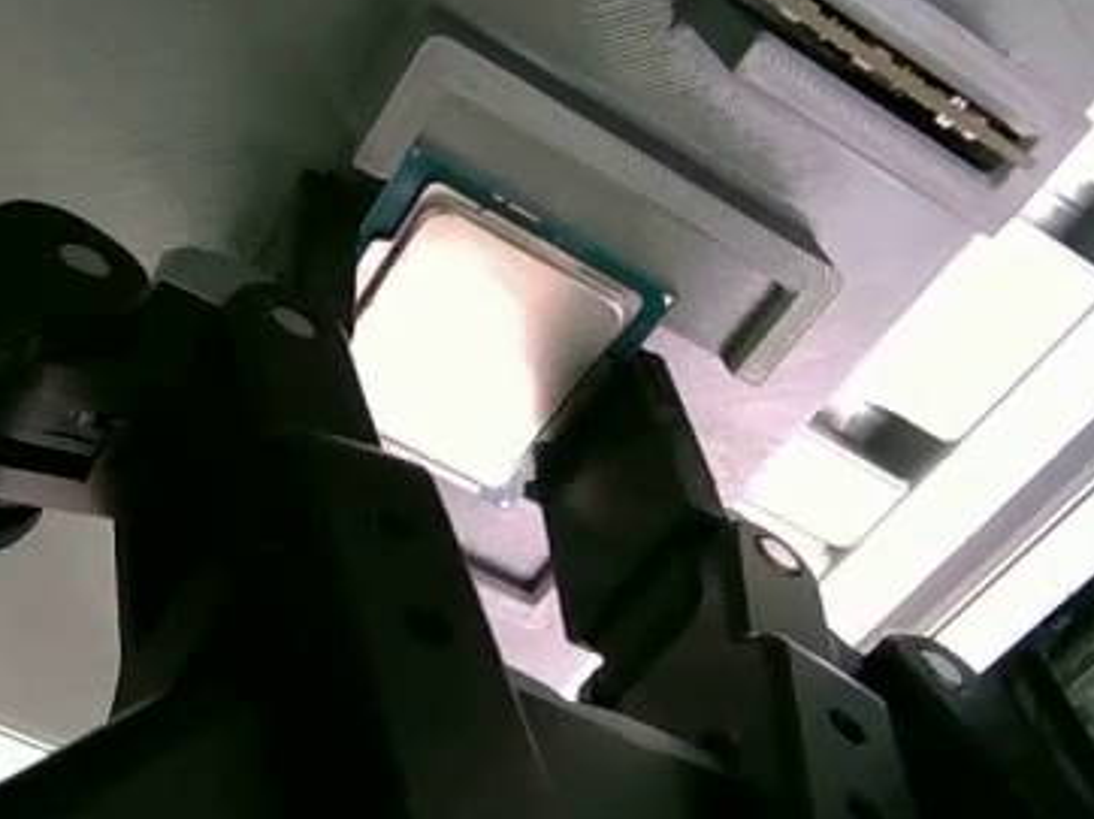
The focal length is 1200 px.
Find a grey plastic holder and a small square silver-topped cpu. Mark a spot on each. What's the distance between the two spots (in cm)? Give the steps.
Grey plastic holder: pixel (747, 276), depth ~ 14.4 cm
Small square silver-topped cpu: pixel (485, 321), depth ~ 14.4 cm
Difference in the image plane ~ 3.2 cm
Depth difference = 14.4 - 14.4 = 0.0 cm
Distance = sqrt(difference in the image plane**2 + depth difference**2) = sqrt(3.2**2 + 0.0**2) = 3.2 cm
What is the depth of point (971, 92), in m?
0.12
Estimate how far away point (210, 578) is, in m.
0.10
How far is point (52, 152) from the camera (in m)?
0.15
